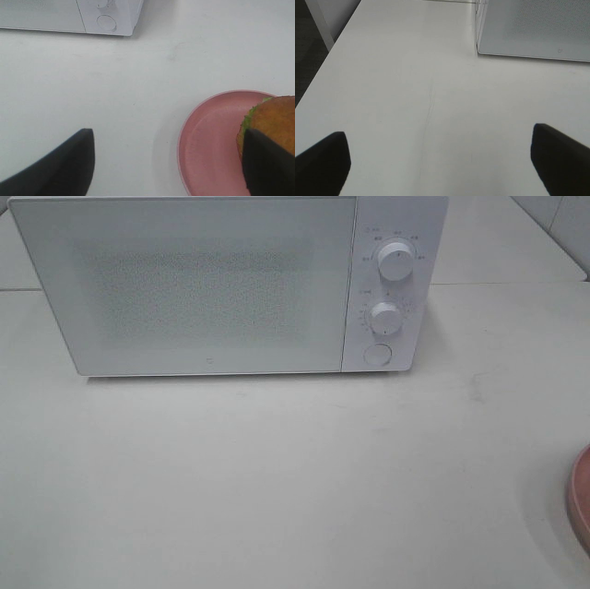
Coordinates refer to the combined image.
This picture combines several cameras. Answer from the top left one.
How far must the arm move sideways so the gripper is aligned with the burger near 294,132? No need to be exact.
14 centimeters right
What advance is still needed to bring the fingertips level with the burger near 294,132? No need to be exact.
15 centimeters
